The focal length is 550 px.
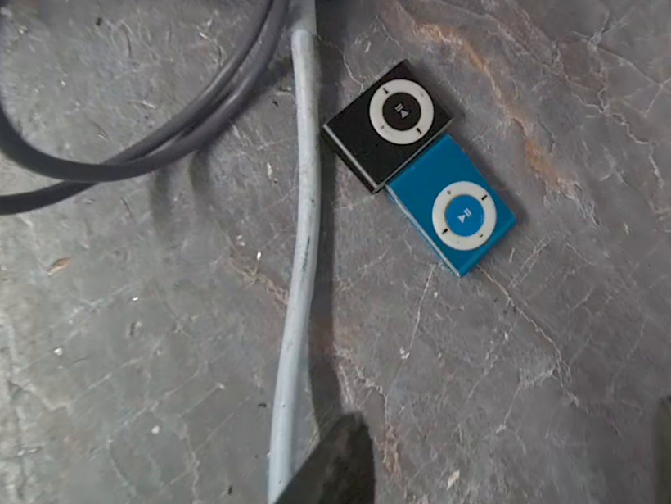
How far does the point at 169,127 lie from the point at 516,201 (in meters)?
0.125

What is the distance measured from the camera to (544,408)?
19.4cm

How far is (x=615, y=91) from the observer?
0.199 metres

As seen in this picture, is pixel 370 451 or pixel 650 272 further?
pixel 650 272

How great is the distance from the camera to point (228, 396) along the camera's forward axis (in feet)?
0.671

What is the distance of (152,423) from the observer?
0.206 meters

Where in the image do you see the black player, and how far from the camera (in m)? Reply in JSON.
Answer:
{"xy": [394, 120], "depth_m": 0.195}

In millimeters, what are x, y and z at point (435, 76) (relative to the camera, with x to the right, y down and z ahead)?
(38, -63, 206)

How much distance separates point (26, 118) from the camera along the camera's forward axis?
0.218 metres

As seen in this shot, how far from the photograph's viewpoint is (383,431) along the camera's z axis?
0.652 feet

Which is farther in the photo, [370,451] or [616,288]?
[616,288]

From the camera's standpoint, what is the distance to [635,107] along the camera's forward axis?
0.198 metres

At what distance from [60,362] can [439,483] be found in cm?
12.4

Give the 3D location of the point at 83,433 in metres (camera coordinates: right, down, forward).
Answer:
(-0.070, 0.048, 0.208)

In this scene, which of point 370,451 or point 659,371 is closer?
point 370,451

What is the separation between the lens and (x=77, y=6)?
0.722 feet

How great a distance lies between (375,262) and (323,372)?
3.7 centimetres

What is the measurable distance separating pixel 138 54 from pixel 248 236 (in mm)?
73
